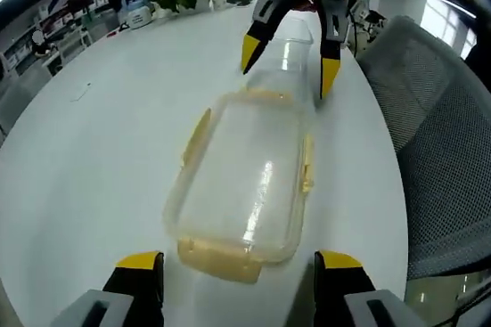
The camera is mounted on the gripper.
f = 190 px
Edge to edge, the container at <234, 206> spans 11.3 centimeters.
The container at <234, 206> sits 15.1 centimeters from the camera.
